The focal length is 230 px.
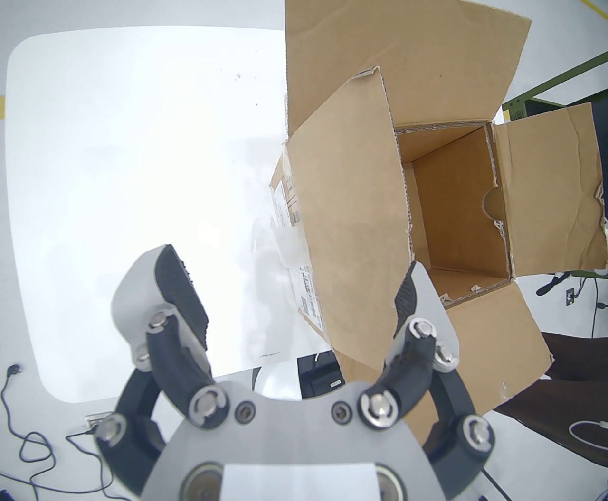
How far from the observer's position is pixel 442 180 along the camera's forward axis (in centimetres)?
40.7

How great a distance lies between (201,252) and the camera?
37.3 cm

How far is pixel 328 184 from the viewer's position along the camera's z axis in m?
0.196

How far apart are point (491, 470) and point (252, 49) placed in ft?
8.204

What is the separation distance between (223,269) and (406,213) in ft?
1.027

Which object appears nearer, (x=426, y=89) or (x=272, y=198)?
(x=426, y=89)

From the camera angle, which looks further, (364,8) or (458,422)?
(364,8)

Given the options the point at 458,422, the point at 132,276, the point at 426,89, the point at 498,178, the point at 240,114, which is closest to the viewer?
the point at 458,422

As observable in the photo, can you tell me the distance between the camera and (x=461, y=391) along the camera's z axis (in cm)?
7.4

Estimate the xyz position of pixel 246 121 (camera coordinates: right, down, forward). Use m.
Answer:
(-0.085, -0.230, 0.386)

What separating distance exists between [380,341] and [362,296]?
0.038 metres

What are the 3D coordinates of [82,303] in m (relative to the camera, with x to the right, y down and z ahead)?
(-0.329, 0.076, 0.332)

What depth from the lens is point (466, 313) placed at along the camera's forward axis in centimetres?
29.2

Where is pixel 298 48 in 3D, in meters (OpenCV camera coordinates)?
(0.002, -0.172, 0.181)

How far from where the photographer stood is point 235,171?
38.4 cm

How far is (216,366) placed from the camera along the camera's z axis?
0.383 metres

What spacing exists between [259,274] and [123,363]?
0.851 feet

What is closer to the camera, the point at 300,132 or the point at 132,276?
the point at 132,276

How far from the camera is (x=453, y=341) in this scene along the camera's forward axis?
0.085 meters

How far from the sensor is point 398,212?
0.468 ft

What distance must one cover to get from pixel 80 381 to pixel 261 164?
45.8 centimetres

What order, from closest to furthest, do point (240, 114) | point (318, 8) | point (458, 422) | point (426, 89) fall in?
1. point (458, 422)
2. point (318, 8)
3. point (426, 89)
4. point (240, 114)

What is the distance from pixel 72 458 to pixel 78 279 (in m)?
1.096
